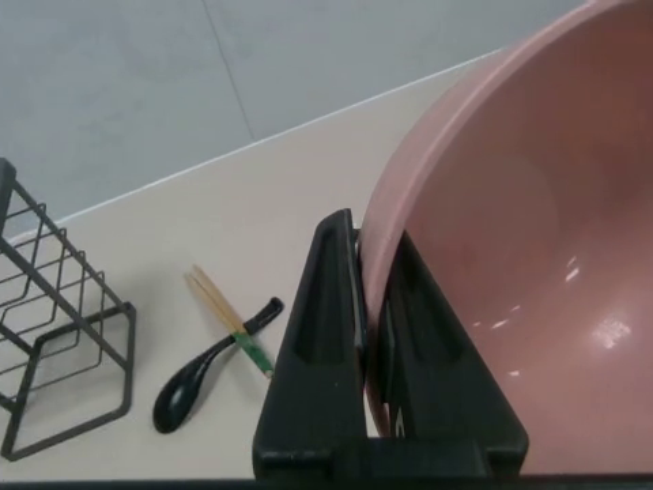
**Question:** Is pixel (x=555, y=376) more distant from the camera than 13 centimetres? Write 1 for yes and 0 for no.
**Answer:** 1

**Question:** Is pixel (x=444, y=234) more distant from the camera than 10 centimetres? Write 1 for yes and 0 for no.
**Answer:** 1

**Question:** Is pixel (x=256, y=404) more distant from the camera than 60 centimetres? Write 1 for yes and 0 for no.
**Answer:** 0

